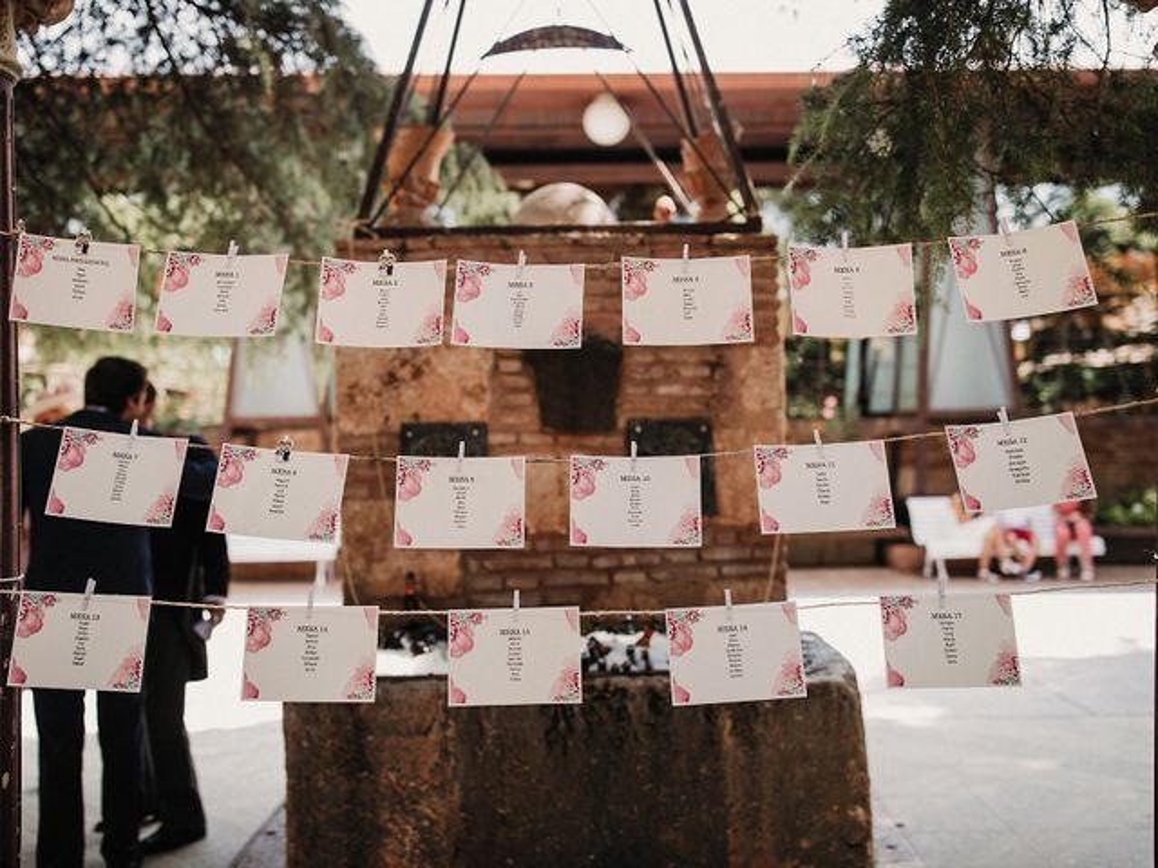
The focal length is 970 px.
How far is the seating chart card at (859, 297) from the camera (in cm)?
257.4
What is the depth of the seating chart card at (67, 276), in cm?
251.0
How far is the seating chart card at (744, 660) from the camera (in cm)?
253.5
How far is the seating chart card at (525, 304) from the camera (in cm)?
260.2
